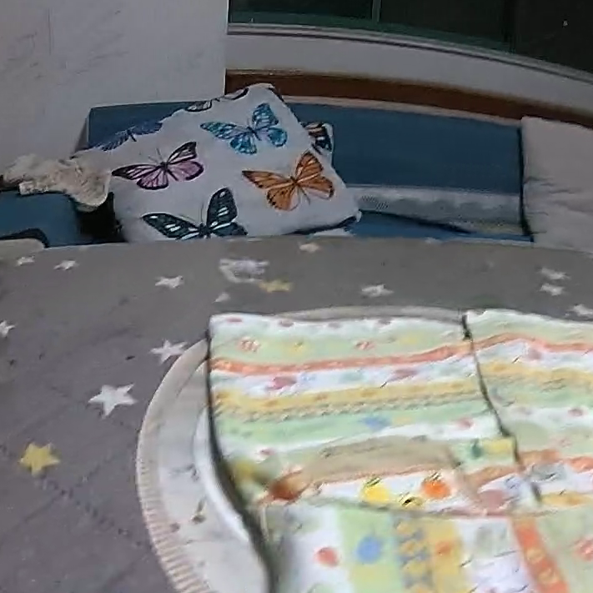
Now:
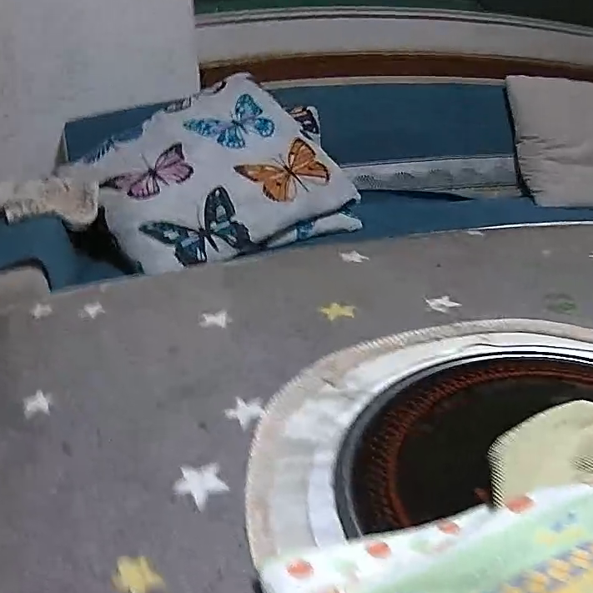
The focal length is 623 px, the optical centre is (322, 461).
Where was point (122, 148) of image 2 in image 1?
[139, 140]
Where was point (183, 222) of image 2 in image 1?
[185, 217]
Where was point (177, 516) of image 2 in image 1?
[86, 418]
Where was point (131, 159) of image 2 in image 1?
[146, 151]
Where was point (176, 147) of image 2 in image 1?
[190, 145]
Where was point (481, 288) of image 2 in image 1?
[416, 283]
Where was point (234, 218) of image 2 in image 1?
[235, 219]
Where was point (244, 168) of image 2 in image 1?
[252, 173]
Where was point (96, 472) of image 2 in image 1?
[31, 381]
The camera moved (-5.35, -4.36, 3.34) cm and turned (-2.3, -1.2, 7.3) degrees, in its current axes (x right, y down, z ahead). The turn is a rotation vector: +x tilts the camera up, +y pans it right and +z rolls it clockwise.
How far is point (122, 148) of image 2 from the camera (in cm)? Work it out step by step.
Same point in image 1: (139, 140)
Lens distortion: too large to triangulate
Depth: about 135.2 cm
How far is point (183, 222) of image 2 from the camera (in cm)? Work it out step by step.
Same point in image 1: (185, 217)
Lens distortion: too large to triangulate
Depth: about 130.7 cm
